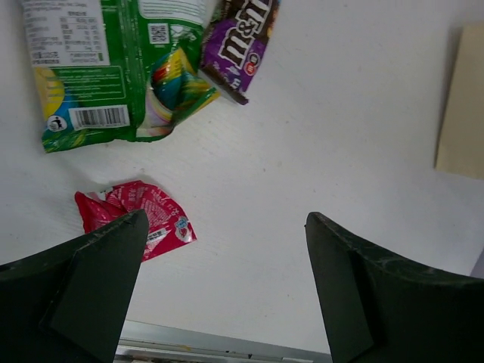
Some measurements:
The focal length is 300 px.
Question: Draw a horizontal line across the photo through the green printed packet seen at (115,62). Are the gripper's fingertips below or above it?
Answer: below

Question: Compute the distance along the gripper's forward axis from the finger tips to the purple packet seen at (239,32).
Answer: 16.5 centimetres

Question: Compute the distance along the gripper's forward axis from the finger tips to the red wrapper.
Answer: 5.5 centimetres

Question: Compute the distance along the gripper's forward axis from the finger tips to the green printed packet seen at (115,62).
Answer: 9.9 centimetres

